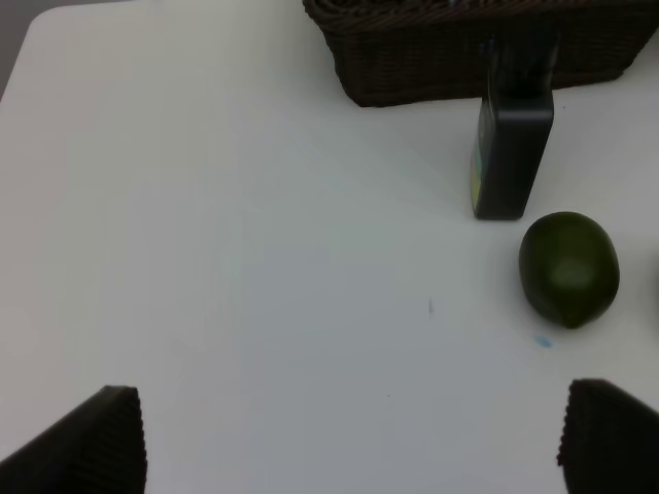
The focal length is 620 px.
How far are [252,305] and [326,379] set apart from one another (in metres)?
0.073

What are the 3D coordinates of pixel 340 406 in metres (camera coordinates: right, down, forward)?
(0.003, 0.092, 0.372)

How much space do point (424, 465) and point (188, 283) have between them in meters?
0.194

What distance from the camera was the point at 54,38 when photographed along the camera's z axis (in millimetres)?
584

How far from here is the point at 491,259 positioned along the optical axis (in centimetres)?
42.8

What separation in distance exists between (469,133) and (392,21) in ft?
0.379

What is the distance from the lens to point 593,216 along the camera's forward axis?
446mm

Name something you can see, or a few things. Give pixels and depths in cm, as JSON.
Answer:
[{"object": "bottle", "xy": [512, 153], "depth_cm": 38.8}]

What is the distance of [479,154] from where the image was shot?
43.1 centimetres

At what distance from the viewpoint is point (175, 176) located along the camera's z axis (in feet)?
1.580

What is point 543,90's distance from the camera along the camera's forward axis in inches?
14.53

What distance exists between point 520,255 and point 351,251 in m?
0.113

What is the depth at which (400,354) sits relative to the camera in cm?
39.0

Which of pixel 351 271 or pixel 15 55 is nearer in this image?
pixel 351 271

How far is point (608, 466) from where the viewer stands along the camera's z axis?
0.100 metres

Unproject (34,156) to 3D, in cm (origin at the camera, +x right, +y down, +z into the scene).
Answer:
(-23.8, -7.4, 49.8)

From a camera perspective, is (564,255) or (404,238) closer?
(564,255)
